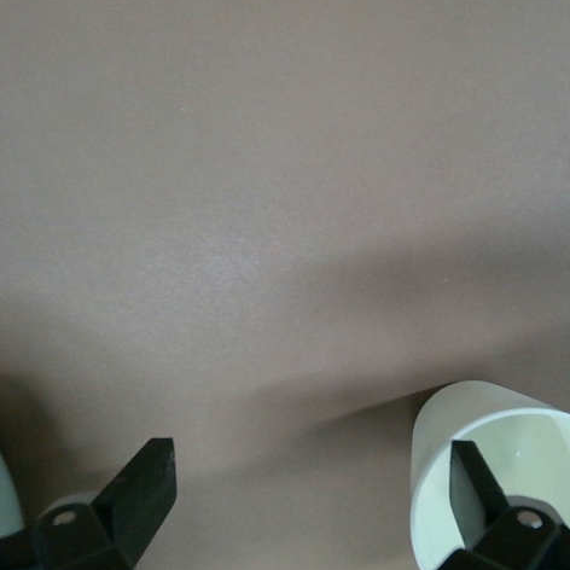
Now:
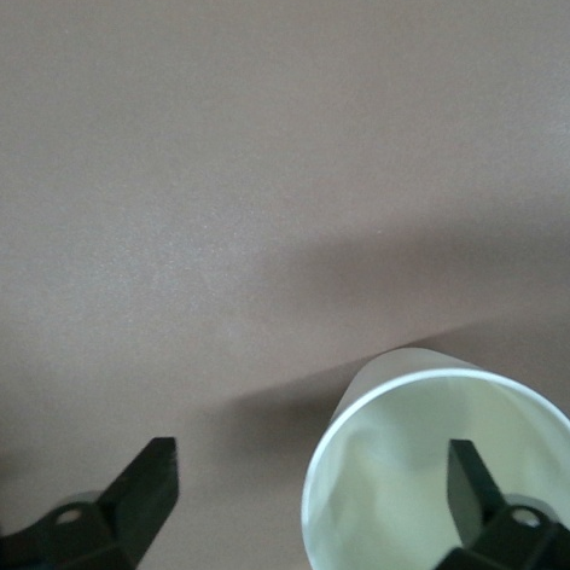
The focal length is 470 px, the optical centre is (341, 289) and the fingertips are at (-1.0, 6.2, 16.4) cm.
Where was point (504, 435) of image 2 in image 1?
[563, 458]
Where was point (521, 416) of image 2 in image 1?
out of view
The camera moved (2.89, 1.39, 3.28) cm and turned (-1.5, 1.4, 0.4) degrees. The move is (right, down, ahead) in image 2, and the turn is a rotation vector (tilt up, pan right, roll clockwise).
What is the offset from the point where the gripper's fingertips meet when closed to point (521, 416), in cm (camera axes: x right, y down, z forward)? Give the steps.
Same point in image 1: out of view, so can't triangulate
Depth ≈ 17.4 cm
Right of the camera = (x − centre x) × depth / focal length = (521 − 341) × 17.4 / 470 = 6.7 cm
Down from the camera = (y − centre y) × depth / focal length = (416 − 289) × 17.4 / 470 = 4.7 cm
Offset = (right, down, depth) − fingertips = (6.7, 4.7, 17.4) − (-1.0, 6.2, 16.4) = (7.7, -1.5, 1.0) cm
Would the fingertips close on that exact spot? no
